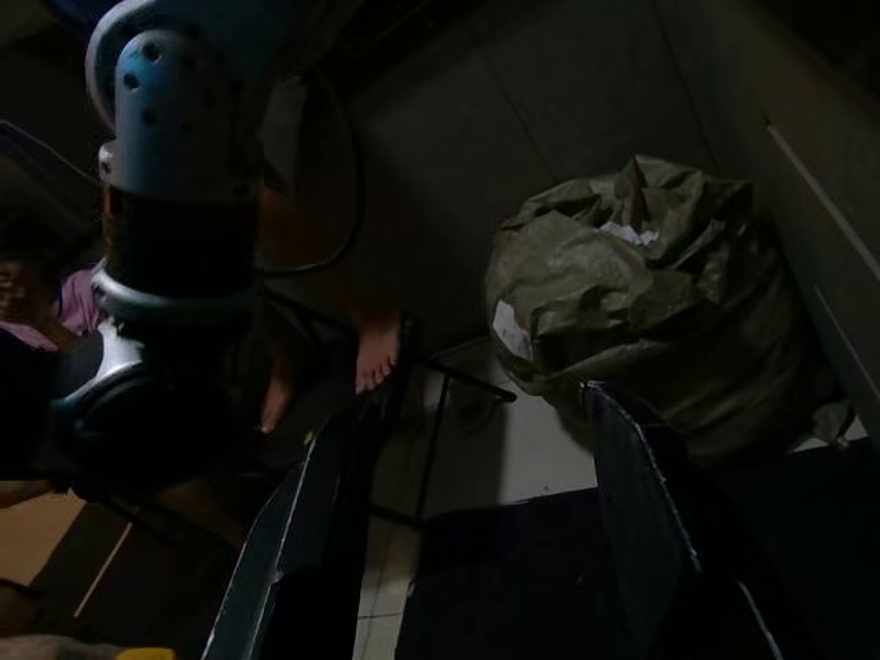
The true width of the green bag at [662, 315] is 476 mm.
From the viewpoint of this photo, the green bag at [662, 315] is 801 mm away.
